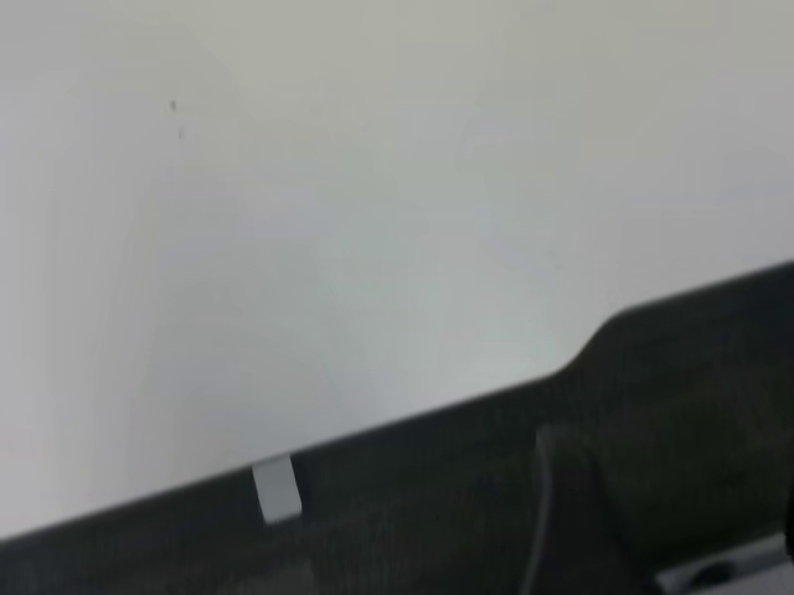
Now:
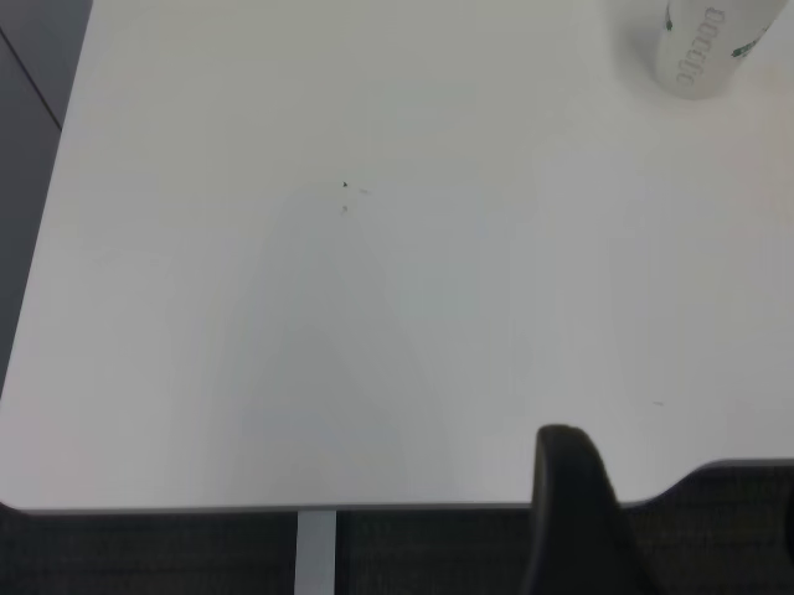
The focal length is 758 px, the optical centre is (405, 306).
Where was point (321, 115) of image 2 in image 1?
[126, 39]
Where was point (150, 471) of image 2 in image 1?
[53, 480]
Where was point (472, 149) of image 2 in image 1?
[303, 42]
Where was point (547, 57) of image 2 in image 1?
out of view
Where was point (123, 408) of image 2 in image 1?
[2, 423]
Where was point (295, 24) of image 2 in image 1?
out of view
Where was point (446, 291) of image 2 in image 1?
[315, 210]
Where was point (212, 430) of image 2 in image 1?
[106, 421]
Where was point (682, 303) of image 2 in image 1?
[555, 162]
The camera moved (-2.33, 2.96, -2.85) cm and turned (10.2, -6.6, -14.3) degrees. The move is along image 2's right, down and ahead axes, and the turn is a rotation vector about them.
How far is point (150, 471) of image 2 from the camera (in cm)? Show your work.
Same point in image 1: (53, 480)
Lens distortion: small
Without the rotation = (53, 480) rotated by (-10.2, 6.6, 14.3) degrees = (92, 532)
Shift in y = 532 - 471 = 61 px
Pixels from centre = 532 - 306 = 226 px
Depth = (focal length * move down - pixels from centre * move ahead) / shift = (758 * 2.96 - 226 * (-2.85)) / 61 = (2243.68 - (-644.1)) / 61 = 2887.78 / 61 = 47.3 cm
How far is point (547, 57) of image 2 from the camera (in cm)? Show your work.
Same point in image 1: out of view, so can't triangulate
Depth by eye ≈ 61.3 cm
